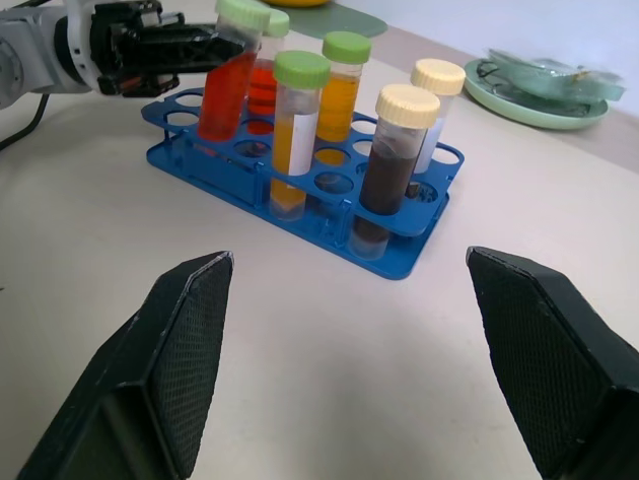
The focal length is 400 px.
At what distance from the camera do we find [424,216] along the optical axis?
265 mm

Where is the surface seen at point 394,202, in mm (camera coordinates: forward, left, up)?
(255, -48, 24)

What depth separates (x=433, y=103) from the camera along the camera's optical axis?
219 mm

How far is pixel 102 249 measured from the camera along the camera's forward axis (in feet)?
0.871

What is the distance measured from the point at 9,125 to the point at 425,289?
385 mm

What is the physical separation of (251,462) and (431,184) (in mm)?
216

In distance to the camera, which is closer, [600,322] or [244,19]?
[600,322]

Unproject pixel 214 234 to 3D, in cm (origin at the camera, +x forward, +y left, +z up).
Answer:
(29.1, 7.6, 0.4)

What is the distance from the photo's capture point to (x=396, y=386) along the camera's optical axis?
21.9 cm

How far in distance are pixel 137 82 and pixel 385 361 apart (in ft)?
0.839

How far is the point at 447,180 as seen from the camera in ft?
0.995

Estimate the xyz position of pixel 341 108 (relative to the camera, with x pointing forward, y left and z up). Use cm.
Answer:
(31.0, -1.7, 10.2)

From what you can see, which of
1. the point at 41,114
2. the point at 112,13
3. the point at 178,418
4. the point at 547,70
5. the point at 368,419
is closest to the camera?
the point at 178,418

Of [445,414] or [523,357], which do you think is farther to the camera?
[445,414]

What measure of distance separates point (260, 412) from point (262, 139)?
20.1 cm

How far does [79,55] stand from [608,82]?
0.561m

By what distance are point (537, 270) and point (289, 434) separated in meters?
0.154

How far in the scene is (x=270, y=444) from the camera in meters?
0.187

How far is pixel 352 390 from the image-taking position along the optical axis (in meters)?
0.214

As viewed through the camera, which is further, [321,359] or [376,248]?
[376,248]

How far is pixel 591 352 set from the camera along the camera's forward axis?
0.200 ft

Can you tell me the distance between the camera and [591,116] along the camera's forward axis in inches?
20.44

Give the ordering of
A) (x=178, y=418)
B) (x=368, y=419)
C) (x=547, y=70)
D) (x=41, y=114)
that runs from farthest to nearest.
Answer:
(x=547, y=70) → (x=41, y=114) → (x=368, y=419) → (x=178, y=418)
